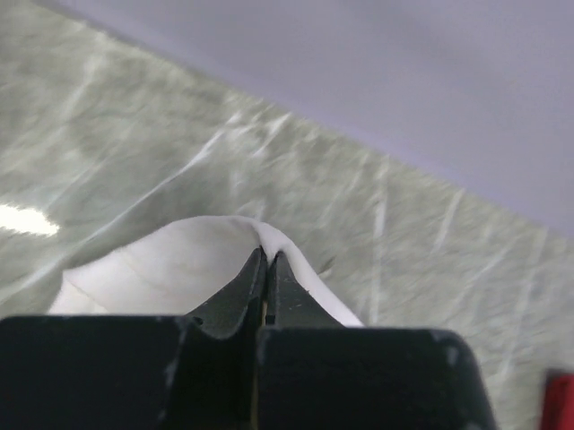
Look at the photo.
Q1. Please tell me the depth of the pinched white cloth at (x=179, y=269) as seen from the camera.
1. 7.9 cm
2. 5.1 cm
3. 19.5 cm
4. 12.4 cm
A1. 3

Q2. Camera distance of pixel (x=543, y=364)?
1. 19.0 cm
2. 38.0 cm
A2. 2

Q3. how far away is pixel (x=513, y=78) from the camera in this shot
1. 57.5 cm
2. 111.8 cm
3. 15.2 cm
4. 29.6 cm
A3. 4

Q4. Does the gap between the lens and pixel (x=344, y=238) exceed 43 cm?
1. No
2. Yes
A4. 1

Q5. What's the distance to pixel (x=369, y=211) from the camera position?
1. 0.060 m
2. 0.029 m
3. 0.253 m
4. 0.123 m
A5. 3

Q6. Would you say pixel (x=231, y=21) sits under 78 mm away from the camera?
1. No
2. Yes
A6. 1

